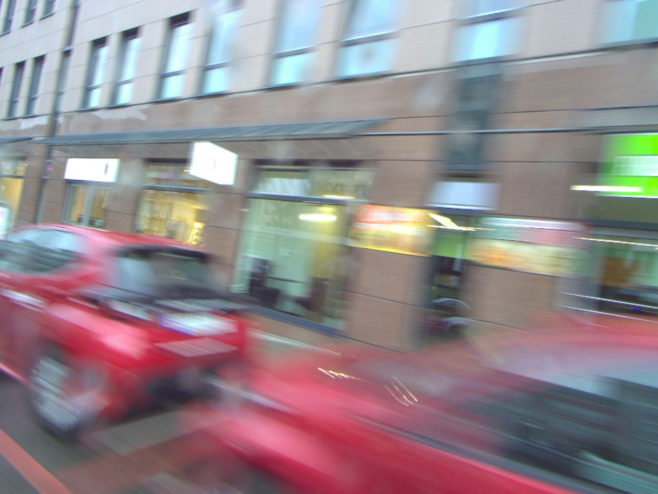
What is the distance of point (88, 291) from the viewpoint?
298cm

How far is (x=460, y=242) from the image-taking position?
42.6 ft

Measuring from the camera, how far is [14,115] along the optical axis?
48.5 feet

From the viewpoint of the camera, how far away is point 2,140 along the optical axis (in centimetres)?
1351

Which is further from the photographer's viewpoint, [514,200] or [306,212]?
[306,212]

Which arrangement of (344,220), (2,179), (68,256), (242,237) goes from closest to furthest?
(68,256), (242,237), (344,220), (2,179)

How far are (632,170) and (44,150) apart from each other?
1480 cm

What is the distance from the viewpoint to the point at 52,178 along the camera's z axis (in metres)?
12.0

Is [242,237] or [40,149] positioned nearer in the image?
[242,237]

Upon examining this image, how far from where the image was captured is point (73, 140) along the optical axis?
401 inches

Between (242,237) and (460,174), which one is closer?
(460,174)

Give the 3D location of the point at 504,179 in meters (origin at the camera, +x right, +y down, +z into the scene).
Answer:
(2.23, -0.82, 5.23)

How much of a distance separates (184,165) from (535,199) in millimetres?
7058

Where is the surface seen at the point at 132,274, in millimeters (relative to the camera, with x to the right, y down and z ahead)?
(-1560, 211, 3175)

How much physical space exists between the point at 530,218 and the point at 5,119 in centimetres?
1726

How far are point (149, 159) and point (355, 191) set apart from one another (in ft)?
16.2

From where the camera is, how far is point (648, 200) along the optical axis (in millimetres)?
3961

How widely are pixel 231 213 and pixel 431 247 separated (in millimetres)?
3875

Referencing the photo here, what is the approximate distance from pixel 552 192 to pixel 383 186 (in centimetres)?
222

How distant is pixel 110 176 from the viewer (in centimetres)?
1028

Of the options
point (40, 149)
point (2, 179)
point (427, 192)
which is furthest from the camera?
point (2, 179)

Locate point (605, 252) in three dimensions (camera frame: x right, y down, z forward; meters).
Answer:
(7.39, 0.13, 10.99)

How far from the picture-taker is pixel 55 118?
41.5 ft
